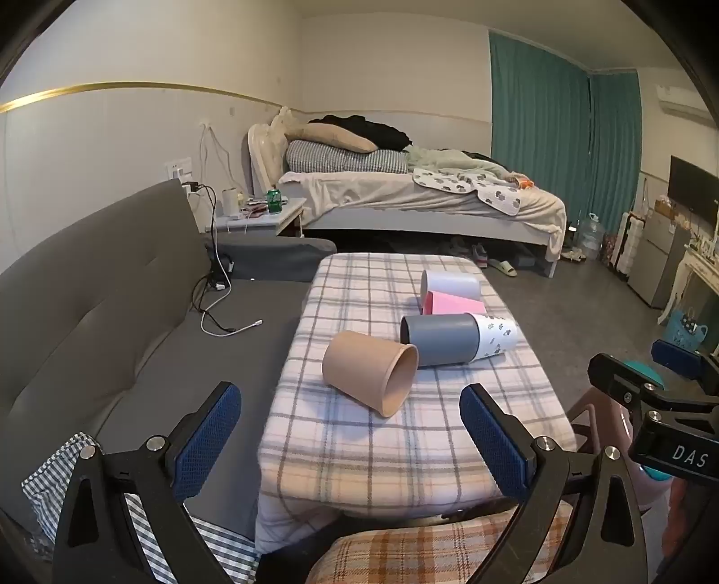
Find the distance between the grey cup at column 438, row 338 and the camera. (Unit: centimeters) 34.3 centimetres.
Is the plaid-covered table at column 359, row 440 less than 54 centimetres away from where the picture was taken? Yes.
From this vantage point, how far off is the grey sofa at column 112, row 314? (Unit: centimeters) 54.3 centimetres.
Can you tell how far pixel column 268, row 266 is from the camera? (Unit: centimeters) 101.8 centimetres.
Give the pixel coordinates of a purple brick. No purple brick in this image.
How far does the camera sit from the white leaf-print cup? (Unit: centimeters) 35.1 centimetres.
